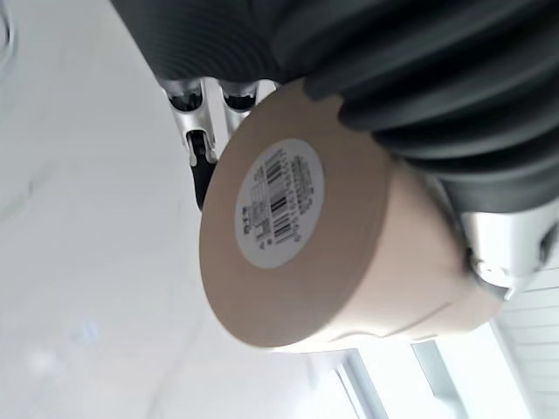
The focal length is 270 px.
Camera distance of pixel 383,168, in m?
I'd say 0.067 meters.
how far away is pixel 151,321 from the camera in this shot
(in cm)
Estimated at 60.4 centimeters.
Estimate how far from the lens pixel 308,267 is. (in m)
Depth: 0.076 meters.
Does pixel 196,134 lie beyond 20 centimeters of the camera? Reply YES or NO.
NO
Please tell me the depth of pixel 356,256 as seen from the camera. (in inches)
Close to 2.7 inches.
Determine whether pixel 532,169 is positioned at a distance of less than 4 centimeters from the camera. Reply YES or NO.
NO
